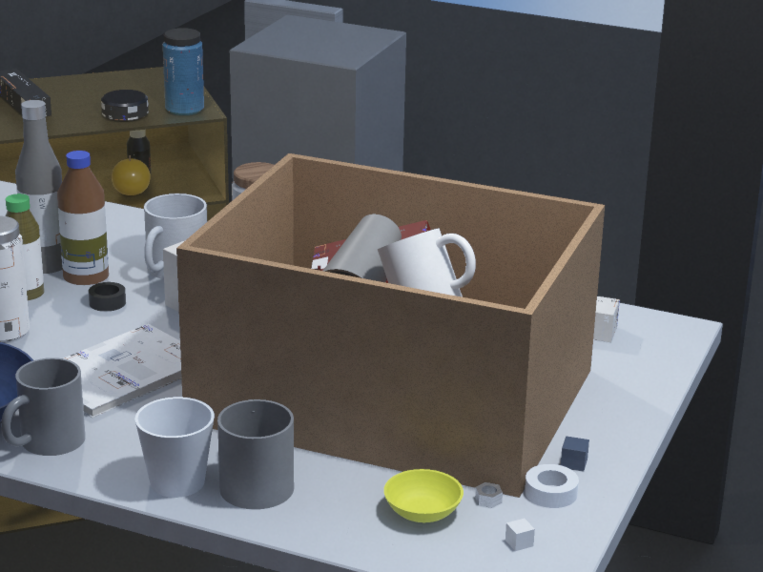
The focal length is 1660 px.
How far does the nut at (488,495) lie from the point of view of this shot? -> Approx. 5.7 ft
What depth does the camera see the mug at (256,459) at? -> Approx. 5.6 ft
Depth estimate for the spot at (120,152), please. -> Approx. 10.9 ft
